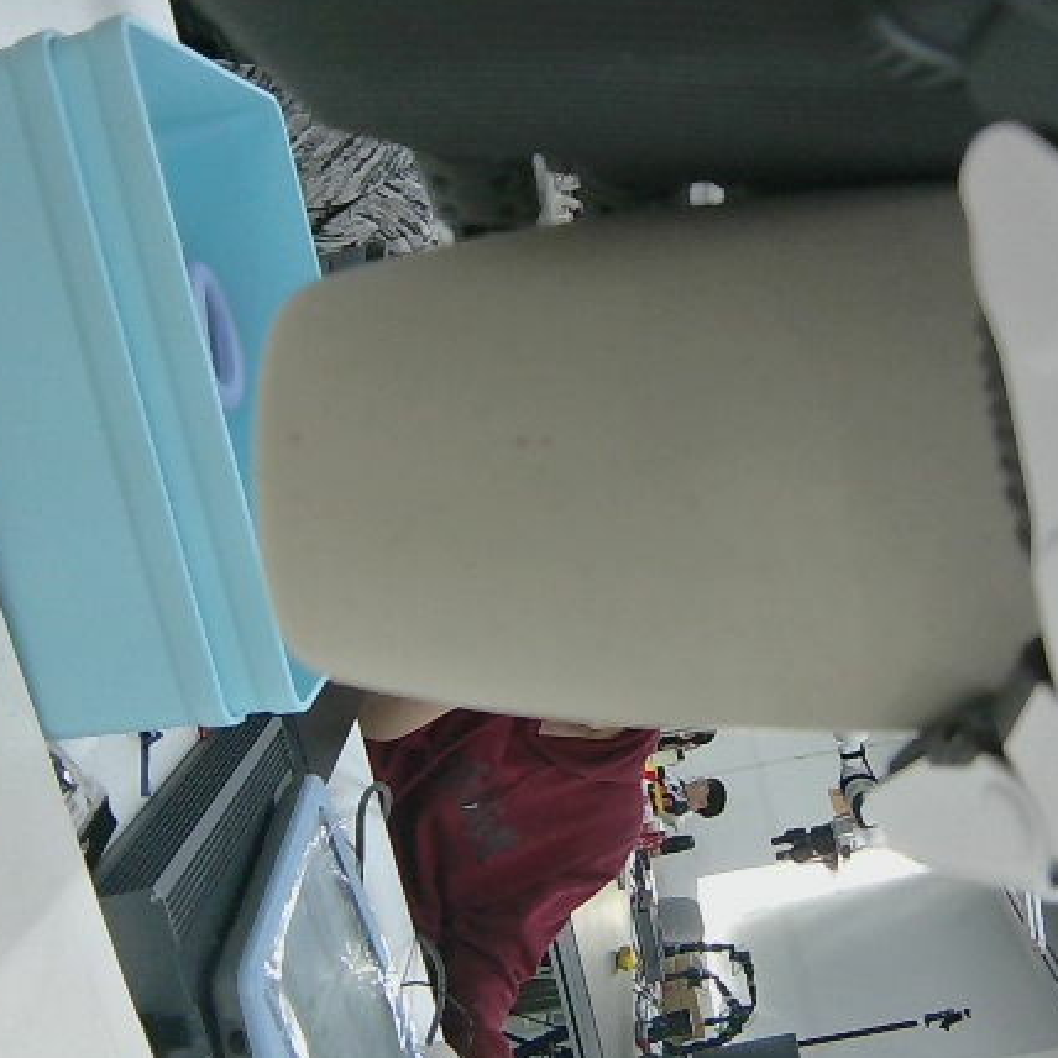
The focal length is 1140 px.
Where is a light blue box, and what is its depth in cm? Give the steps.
Position in the image: (95, 381)
Opposite edges: (38, 36), (246, 715)
Span in the image = √((246 − 38)² + (715 − 36)²) = 710 px
Real span ≈ 31.2 cm
Distance from the camera = focal length × real span / span in the image = 1140 × 31.2 / 710 = 50.1 cm
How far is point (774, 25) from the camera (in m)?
0.092
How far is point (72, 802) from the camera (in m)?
0.655
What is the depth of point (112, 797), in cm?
71.8
